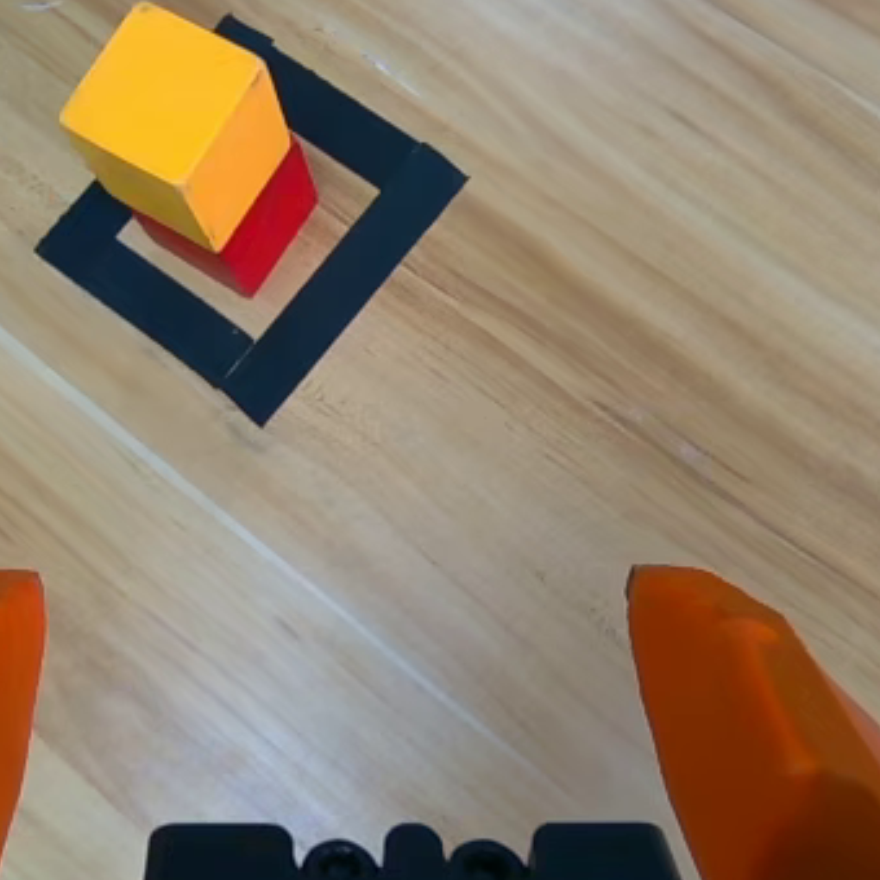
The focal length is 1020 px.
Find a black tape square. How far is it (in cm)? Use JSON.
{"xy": [254, 371], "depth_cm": 32.2}
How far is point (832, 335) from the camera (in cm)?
29.4
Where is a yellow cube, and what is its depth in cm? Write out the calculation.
Pixel: (174, 117)
Opposite edges: (95, 65), (267, 180)
Span in the image = sqrt((267 - 95)**2 + (180 - 65)**2) = 207 px
Physical span ~ 5.2 cm
Depth = focal length * physical span / span in the image = 1020 * 5.2 / 207 = 25.6 cm
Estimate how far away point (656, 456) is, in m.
0.298
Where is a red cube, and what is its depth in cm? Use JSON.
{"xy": [265, 234], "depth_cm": 30.1}
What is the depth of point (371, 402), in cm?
31.4
